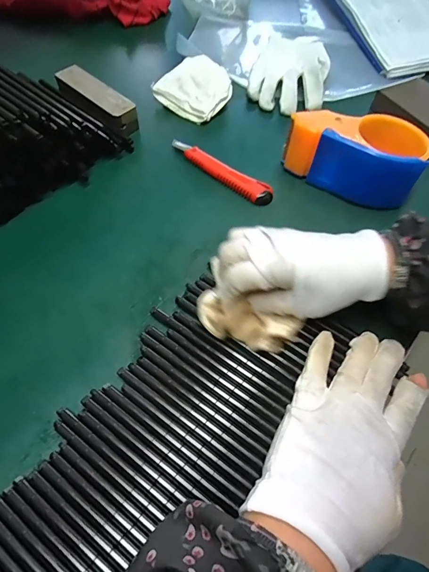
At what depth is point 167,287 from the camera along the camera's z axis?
0.33m

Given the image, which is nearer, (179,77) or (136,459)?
(136,459)

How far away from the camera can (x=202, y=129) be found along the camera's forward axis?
0.45 m

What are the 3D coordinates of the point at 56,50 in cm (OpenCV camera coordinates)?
(-28.2, -42.1, 64.5)

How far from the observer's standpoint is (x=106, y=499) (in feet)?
0.78

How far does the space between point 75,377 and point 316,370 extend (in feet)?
0.61

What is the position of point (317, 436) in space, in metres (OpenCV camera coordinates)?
(0.066, 0.096, 0.229)

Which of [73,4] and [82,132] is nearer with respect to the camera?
[82,132]

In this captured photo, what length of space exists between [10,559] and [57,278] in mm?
206

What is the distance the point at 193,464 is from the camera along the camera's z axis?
0.25 m

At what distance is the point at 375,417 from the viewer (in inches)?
9.60

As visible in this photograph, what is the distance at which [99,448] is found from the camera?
0.25m

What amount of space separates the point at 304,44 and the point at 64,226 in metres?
0.47

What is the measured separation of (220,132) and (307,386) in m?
0.33

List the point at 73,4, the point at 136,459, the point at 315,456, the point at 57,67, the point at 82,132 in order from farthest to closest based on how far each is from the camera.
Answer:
the point at 57,67
the point at 73,4
the point at 82,132
the point at 136,459
the point at 315,456

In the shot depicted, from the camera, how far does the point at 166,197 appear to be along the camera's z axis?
1.254ft

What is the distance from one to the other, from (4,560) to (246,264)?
24.2 centimetres

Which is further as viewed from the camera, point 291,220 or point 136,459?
point 291,220

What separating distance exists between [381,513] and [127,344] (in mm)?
206

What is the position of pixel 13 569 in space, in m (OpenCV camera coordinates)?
(-0.122, 0.172, 0.218)

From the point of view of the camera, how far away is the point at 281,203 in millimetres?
394

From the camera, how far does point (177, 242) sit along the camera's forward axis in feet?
1.15

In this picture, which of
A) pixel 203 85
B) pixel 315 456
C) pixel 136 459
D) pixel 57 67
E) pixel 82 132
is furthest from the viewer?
pixel 57 67
